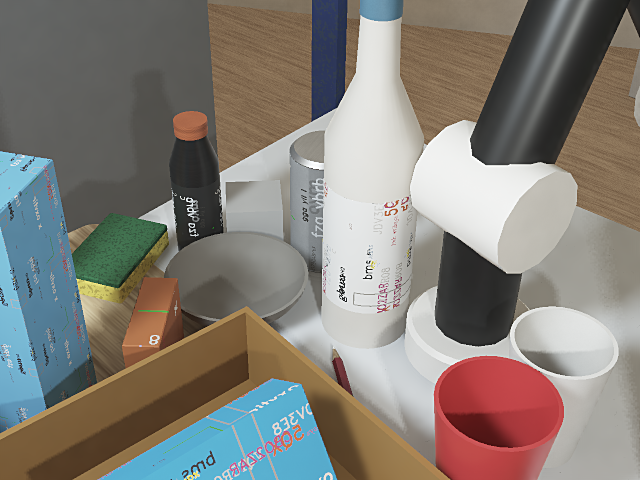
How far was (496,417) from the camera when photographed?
1.971 ft

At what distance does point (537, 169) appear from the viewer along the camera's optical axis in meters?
0.603

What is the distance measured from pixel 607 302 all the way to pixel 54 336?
0.486 meters

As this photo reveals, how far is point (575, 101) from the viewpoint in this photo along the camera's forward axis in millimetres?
597

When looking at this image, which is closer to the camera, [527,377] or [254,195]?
[527,377]

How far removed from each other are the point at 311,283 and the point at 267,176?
19.2 cm

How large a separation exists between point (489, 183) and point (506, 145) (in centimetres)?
2.9

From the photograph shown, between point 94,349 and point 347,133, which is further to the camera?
point 94,349

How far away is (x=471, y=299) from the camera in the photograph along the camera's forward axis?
0.672 metres

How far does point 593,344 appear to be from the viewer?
0.627m

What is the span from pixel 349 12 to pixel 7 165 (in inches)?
119.51

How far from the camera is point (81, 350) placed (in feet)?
2.178

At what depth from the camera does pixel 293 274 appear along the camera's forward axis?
794 millimetres

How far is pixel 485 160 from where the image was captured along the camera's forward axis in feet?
2.021

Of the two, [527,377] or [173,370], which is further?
[173,370]

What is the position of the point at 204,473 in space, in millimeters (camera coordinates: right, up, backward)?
(-69, -140, -525)

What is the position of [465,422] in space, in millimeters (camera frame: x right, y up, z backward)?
(101, -126, -602)
